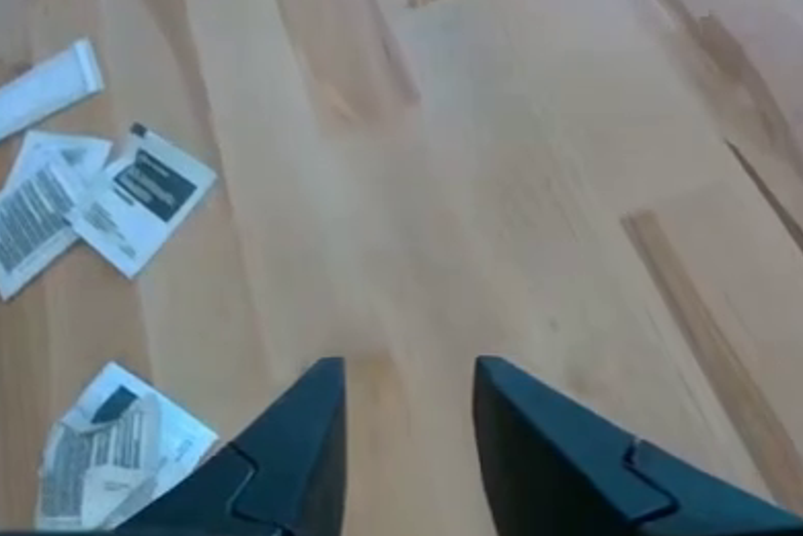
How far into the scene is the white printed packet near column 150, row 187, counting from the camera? Approximately 28.7 cm
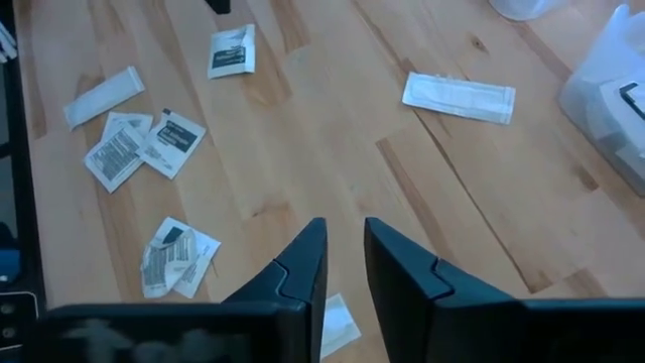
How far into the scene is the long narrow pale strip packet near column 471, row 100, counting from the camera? Approximately 28.2 cm
